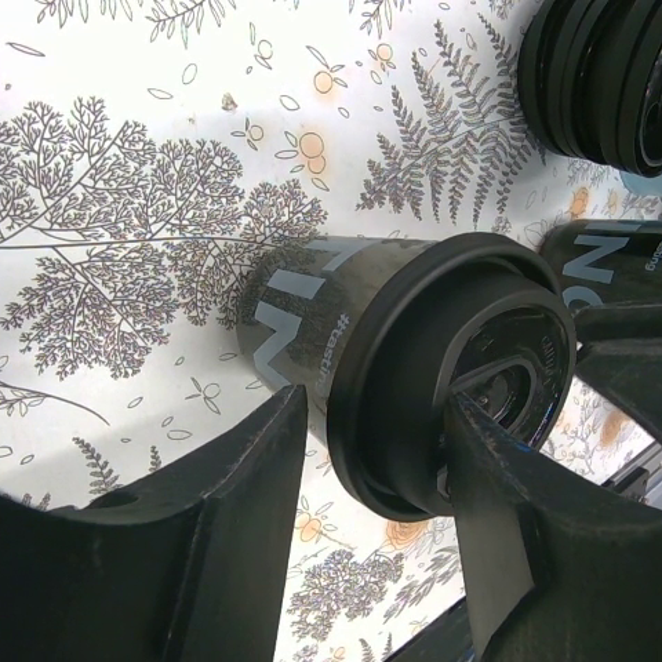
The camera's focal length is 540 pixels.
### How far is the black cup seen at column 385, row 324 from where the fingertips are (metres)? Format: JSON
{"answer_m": 0.027}

